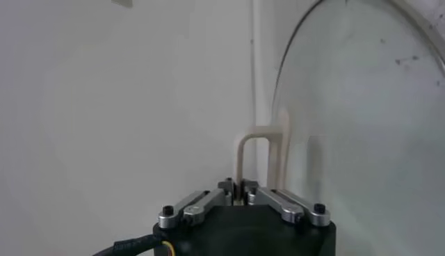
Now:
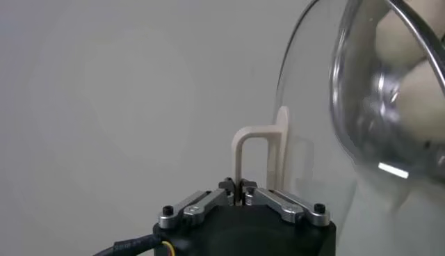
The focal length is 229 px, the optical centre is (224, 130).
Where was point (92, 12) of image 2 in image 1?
out of view
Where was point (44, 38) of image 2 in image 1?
out of view
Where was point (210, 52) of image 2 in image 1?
out of view
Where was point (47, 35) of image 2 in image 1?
out of view
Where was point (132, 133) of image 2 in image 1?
[17, 101]
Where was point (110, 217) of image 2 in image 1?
[31, 196]
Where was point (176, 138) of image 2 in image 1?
[64, 95]
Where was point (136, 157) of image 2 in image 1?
[32, 126]
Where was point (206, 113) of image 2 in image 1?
[83, 60]
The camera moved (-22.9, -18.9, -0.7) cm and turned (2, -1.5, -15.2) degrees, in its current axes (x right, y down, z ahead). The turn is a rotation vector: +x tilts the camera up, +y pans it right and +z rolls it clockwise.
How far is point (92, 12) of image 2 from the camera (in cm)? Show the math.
Match in image 1: out of view, so can't triangulate
Depth ≈ 51.8 cm
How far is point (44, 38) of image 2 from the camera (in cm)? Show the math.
Match in image 1: out of view, so can't triangulate
Depth ≈ 53.5 cm
